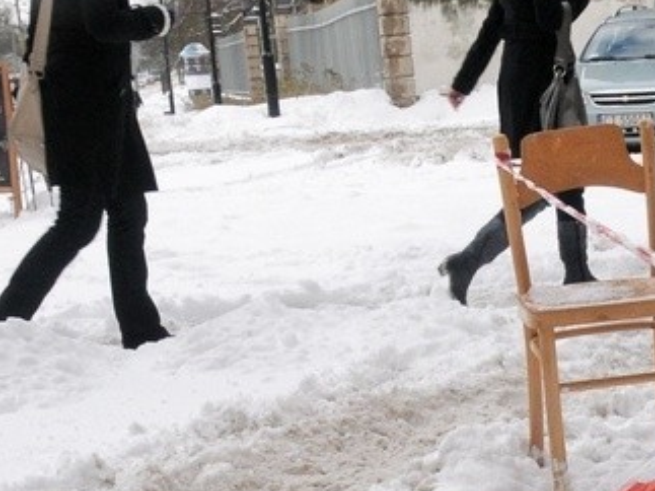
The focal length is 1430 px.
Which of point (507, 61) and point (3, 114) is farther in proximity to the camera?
point (3, 114)

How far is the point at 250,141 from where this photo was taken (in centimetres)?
2191

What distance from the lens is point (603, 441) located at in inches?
182

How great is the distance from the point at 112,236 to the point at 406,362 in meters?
1.44

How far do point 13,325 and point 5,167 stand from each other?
7054 millimetres

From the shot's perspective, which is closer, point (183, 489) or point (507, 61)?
point (183, 489)

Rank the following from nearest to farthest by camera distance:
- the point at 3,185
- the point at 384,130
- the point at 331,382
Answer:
the point at 331,382 → the point at 3,185 → the point at 384,130

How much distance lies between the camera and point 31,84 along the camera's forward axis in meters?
6.42

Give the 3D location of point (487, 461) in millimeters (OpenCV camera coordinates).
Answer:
(502, 680, 4455)

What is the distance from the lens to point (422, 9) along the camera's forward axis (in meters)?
25.4

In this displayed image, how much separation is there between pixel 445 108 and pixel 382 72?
213 cm

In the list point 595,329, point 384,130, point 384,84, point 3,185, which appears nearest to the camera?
point 595,329

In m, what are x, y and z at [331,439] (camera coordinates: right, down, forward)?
(0.01, 0.69, 5.10)

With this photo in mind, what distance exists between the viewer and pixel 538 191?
184 inches

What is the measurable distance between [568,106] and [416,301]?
1239 mm

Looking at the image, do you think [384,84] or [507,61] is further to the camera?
[384,84]

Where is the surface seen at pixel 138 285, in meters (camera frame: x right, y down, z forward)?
(-0.84, 0.18, 6.55)

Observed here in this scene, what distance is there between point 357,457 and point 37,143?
2436 mm

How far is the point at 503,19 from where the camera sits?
266 inches

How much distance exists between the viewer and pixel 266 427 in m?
5.30

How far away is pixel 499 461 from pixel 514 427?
36 centimetres

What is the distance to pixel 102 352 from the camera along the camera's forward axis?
250 inches

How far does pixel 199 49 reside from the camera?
4639 cm
